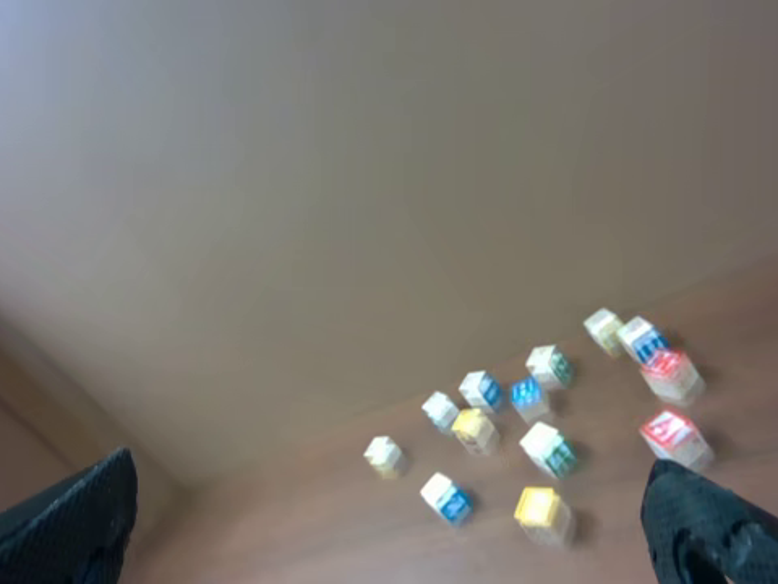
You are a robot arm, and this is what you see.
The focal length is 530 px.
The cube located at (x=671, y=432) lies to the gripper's right.
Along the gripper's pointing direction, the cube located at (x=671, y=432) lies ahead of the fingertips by 25.1 centimeters.
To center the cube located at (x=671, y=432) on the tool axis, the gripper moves 21.5 centimeters right and 19.5 centimeters down.
